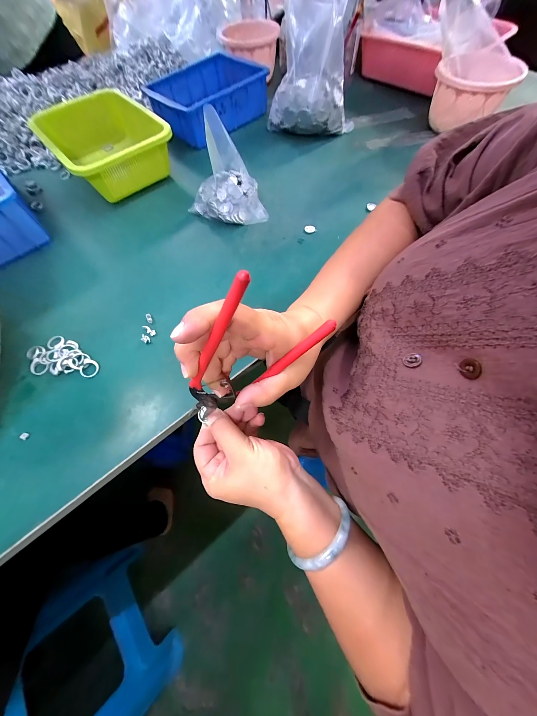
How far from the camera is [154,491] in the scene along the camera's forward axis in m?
0.856

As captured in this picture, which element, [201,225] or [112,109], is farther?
[112,109]

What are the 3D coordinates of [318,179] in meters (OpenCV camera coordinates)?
(0.098, -0.347, 0.470)

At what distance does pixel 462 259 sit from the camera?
0.531 ft

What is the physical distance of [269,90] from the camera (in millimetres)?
678

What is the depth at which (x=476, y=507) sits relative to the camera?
125 mm

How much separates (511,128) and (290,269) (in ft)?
0.820

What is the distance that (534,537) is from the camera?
10.7 centimetres

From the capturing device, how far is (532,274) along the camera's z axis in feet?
0.440

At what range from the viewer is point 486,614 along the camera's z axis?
0.114 meters

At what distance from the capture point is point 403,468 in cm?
15.6

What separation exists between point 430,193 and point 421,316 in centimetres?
14.2

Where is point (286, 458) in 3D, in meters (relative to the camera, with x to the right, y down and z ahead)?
(0.017, 0.093, 0.222)

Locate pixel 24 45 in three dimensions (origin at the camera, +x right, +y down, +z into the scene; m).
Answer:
(-0.659, -0.843, 0.652)

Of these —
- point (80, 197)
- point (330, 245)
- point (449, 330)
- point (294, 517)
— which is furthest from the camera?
point (80, 197)

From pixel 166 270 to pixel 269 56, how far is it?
0.618 metres

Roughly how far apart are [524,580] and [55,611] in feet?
2.740

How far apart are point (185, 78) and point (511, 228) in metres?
0.776

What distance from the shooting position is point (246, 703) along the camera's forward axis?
676 millimetres

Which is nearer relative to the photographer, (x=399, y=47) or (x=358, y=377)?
(x=358, y=377)

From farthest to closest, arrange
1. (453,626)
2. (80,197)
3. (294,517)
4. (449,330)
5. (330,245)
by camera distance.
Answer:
(80,197), (330,245), (294,517), (449,330), (453,626)

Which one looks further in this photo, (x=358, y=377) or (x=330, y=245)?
(x=330, y=245)

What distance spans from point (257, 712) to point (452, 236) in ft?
3.914
